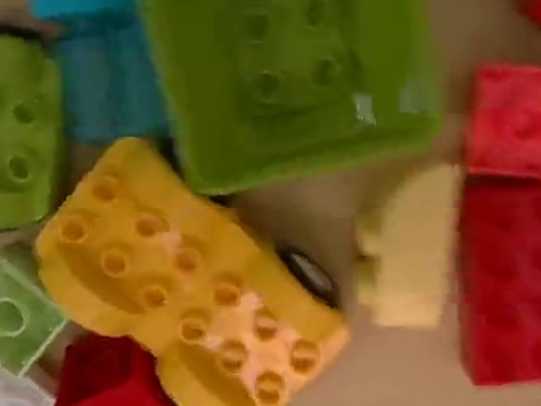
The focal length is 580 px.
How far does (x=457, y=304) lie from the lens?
0.655 ft

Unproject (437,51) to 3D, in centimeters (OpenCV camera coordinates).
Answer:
(5.2, -4.7, 18.6)

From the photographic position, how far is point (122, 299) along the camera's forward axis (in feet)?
0.589

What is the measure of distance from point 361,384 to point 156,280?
8.5 cm

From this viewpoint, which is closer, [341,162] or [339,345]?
[341,162]

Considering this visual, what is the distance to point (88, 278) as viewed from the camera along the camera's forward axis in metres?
0.176

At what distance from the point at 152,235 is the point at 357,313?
0.077 metres

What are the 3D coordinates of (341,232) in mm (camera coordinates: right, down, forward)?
(24, 10, 198)

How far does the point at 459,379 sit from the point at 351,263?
6.0 centimetres

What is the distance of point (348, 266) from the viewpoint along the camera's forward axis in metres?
0.200

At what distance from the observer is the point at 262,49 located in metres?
0.171

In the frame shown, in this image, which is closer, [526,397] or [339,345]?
[339,345]

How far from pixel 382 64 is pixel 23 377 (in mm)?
150

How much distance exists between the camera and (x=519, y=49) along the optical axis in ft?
0.605

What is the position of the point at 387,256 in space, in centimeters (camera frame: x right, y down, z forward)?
(3.4, 1.6, 16.7)

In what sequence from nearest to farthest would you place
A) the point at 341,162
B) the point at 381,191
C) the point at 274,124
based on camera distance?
the point at 341,162 < the point at 274,124 < the point at 381,191

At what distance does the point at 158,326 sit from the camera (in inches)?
7.21

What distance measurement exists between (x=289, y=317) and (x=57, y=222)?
0.254ft

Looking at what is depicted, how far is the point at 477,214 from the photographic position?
176 millimetres

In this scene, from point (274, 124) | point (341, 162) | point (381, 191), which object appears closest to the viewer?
point (341, 162)

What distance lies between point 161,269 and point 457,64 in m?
0.113

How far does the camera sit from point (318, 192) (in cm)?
19.6

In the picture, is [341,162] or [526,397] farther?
[526,397]
